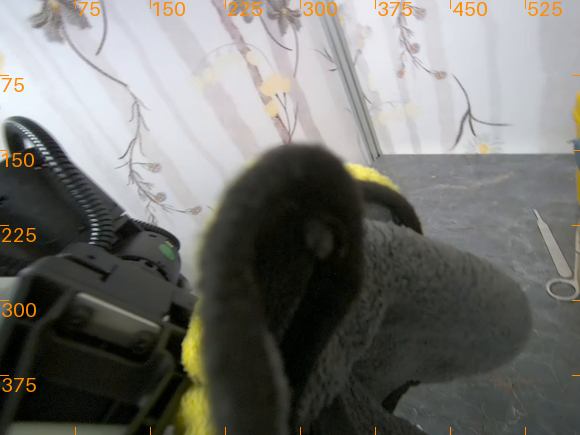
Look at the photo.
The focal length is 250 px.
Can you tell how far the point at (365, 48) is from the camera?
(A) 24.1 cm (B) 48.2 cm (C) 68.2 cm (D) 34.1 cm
(C) 68.2 cm
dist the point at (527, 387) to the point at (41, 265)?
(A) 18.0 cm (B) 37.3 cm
(B) 37.3 cm
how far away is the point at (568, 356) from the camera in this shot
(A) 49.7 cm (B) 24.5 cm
(B) 24.5 cm
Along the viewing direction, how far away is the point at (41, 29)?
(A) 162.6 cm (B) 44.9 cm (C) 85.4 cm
(B) 44.9 cm
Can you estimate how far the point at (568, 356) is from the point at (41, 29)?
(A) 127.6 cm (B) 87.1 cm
(B) 87.1 cm
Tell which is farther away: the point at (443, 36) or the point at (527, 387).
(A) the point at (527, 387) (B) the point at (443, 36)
(B) the point at (443, 36)
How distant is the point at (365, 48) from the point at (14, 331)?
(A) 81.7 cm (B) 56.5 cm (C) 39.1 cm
(A) 81.7 cm
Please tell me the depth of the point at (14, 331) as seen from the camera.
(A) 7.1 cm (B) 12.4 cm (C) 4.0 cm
(A) 7.1 cm
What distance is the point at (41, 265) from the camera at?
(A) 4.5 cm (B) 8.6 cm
(B) 8.6 cm
